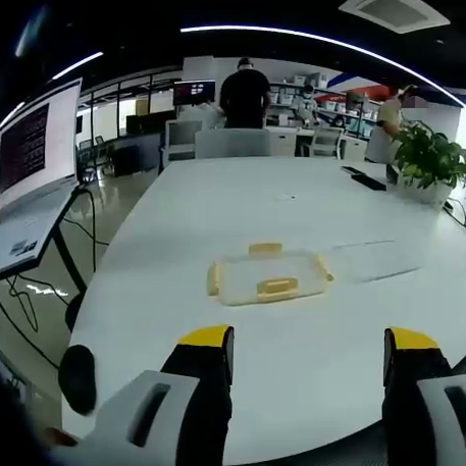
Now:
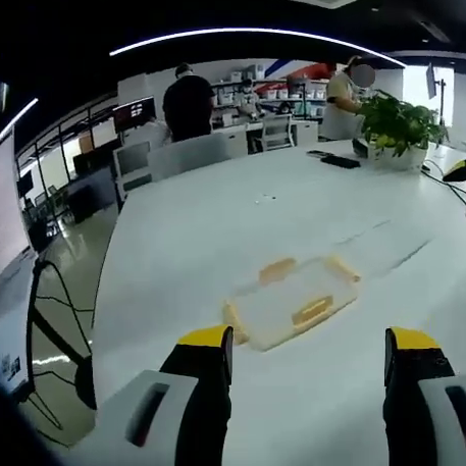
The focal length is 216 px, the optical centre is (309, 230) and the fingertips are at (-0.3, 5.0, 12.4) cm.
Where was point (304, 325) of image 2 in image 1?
[267, 297]
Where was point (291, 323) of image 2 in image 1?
[255, 291]
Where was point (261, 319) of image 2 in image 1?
[235, 283]
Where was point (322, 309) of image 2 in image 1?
[286, 288]
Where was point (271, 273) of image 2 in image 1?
[260, 252]
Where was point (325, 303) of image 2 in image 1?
[289, 284]
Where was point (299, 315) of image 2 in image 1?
[263, 286]
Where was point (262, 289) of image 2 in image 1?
[248, 262]
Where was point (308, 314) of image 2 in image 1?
[272, 288]
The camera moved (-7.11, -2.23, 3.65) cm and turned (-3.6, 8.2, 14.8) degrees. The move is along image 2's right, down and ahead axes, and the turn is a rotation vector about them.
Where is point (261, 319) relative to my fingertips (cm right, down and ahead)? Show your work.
Same point in image 1: (235, 283)
Lens distortion: small
Corrected for the turn = (235, 283) rotated by (3.6, -8.2, -14.8) degrees = (216, 293)
Disparity in x = 216 - 261 = -45 px
Pixels from centre = 216 - 309 = -93 px
Depth = (focal length * move right - pixels from centre * move ahead) / disparity = (216 * (-7.11) - (-93) * 3.65) / (-45) = (-1535.76 - (-339.45)) / (-45) = -1196.31 / (-45) = 26.6 cm
Right of the camera ≈ -6.4 cm
Down from the camera ≈ 11.9 cm
From the fingertips = (right, down, depth) - fingertips = (-6.4, 11.9, 26.6) - (-0.3, 5.0, 12.4) = (-6.1, 6.9, 14.2) cm
Would closing now pinch that exact spot? no
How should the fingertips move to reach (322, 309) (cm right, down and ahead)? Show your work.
Same point in image 1: (286, 288)
Lens distortion: small
Corrected for the turn = (286, 288) rotated by (3.6, -8.2, -14.8) degrees = (269, 283)
Disparity in x = 269 - 322 = -53 px
Pixels from centre = 269 - 309 = -40 px
Depth = (focal length * move right - pixels from centre * move ahead) / disparity = (216 * (-7.11) - (-40) * 3.65) / (-53) = (-1535.76 - (-146)) / (-53) = -1389.76 / (-53) = 26.2 cm
Right of the camera ≈ 1.7 cm
Down from the camera ≈ 10.1 cm
From the fingertips = (right, down, depth) - fingertips = (1.7, 10.1, 26.2) - (-0.3, 5.0, 12.4) = (2.0, 5.1, 13.8) cm
Would closing now pinch that exact spot? no
